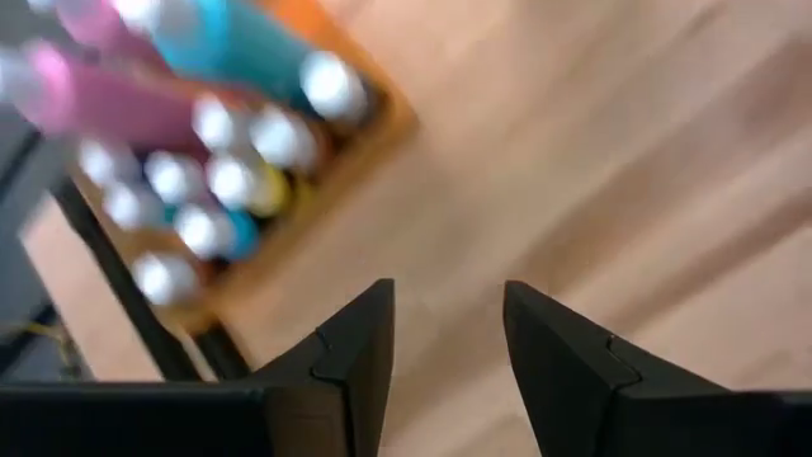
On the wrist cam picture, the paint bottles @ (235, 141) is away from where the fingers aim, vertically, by 2 centimeters up.
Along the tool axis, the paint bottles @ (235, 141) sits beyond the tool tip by 16 centimeters.
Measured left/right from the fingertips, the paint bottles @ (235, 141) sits 12 centimeters to the left.
